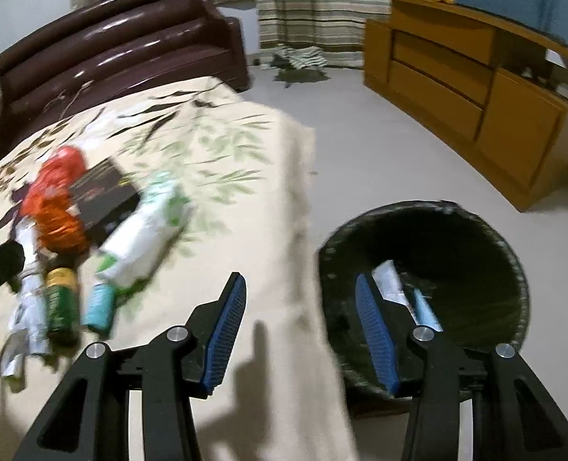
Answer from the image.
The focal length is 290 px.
In this photo, of point column 115, row 242 and point column 542, row 136, the one closer to the camera is point column 115, row 242.
The Euclidean distance from point column 144, row 178 to point column 154, row 40 measures 207 cm.
Of the two, point column 154, row 40 and point column 443, row 122, the one nearest the camera is point column 443, row 122.
The distance from the camera to point column 260, row 175 is 22 cm.
